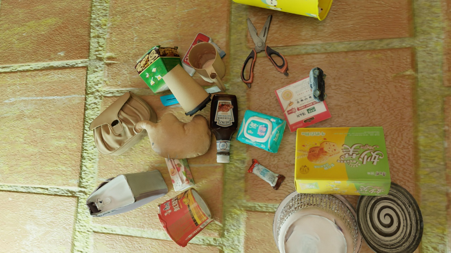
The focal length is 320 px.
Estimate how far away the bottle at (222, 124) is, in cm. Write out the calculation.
Endpoints: (223, 94), (223, 163)
Real span ≈ 19.7 cm
Apparent span = 163 − 94 = 69 px
Depth = focal length × real span / apparent span = 320 × 19.7 / 69 = 91.4 cm
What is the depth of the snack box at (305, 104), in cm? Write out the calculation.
Endpoints: (294, 82), (311, 124)
Real span ≈ 12.3 cm
Apparent span = √((311 − 294)² + (124 − 82)²) = 45 px
Depth = focal length × real span / apparent span = 320 × 12.3 / 45 = 87.5 cm
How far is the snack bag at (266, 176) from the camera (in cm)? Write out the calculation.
Endpoints: (250, 165), (281, 183)
Real span ≈ 9.8 cm
Apparent span = √((281 − 250)² + (183 − 165)²) = 36 px
Depth = focal length × real span / apparent span = 320 × 9.8 / 36 = 87.1 cm
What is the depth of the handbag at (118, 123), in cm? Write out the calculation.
Endpoints: (96, 148), (148, 104)
Real span ≈ 21.0 cm
Apparent span = √((148 − 96)² + (148 − 104)²) = 68 px
Depth = focal length × real span / apparent span = 320 × 21.0 / 68 = 98.8 cm
